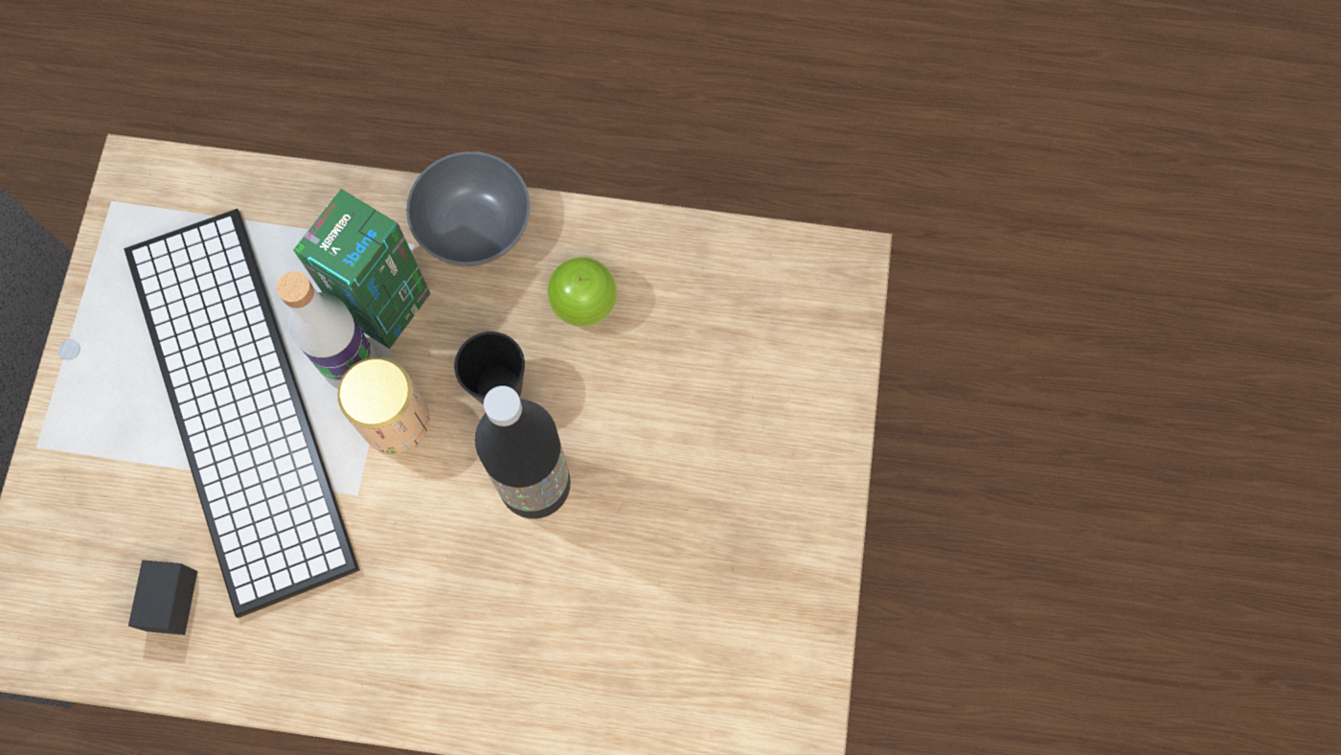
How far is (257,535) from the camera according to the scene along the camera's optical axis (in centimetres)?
133.1

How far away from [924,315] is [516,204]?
1100 millimetres

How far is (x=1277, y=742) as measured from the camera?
212.0 centimetres

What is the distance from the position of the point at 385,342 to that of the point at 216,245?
0.225m

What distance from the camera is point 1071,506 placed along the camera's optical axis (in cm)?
223.4

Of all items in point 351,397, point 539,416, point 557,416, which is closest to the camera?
point 539,416

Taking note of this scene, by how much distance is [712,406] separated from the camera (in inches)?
54.79

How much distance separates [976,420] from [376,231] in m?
1.338

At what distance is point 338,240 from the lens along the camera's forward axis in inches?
48.84

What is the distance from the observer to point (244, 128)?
243.6 centimetres

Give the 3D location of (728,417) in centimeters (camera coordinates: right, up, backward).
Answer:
(6.2, -4.3, -138.8)

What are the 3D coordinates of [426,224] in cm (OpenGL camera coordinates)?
(-26.9, 16.9, -143.2)

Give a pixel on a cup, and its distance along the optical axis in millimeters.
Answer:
(489, 364), 1390 millimeters

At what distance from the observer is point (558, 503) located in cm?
133.7

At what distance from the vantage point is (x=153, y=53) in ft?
8.143

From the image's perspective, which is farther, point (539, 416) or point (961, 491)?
point (961, 491)

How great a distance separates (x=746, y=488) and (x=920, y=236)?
115.0 cm

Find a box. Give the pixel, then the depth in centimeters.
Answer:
[163,597], 127.6 centimeters

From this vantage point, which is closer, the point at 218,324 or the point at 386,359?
the point at 386,359
